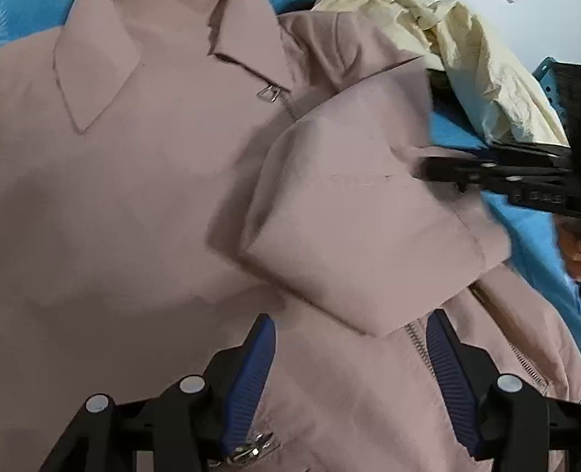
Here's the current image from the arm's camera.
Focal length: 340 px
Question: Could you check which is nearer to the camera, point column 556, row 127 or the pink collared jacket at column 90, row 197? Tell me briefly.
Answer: I'd say the pink collared jacket at column 90, row 197.

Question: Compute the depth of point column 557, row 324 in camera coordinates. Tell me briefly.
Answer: It's roughly 234 millimetres from the lens.

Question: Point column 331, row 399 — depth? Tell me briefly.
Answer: About 159 millimetres.

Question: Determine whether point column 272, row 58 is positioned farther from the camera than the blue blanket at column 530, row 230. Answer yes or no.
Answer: No.

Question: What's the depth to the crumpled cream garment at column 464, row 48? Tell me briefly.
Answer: It's roughly 309 millimetres from the lens.

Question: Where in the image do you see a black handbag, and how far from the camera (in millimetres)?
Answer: The camera can't see the black handbag from here.

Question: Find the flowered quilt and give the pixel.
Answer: This photo doesn't show any flowered quilt.

